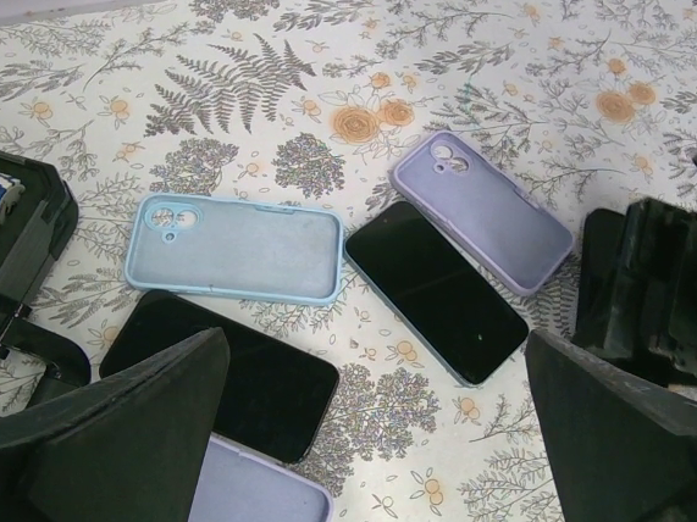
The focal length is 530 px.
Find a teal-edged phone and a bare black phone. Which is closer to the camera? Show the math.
Teal-edged phone: pixel (436, 289), depth ≈ 39.7 cm
Bare black phone: pixel (278, 387), depth ≈ 35.0 cm
Compare the depths: 35.0 < 39.7
Answer: bare black phone
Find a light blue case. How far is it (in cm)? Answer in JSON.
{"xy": [234, 249], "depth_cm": 38.9}
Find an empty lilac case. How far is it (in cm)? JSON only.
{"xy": [248, 515], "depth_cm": 32.1}
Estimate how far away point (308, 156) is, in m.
0.434
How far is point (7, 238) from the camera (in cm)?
31.7
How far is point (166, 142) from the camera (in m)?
0.419
